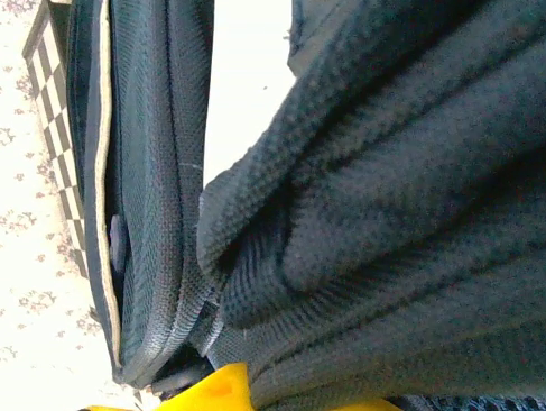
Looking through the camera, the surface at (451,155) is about 0.051 meters away.
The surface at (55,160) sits 0.549 meters from the camera.
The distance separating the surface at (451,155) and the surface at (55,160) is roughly 0.580 meters.
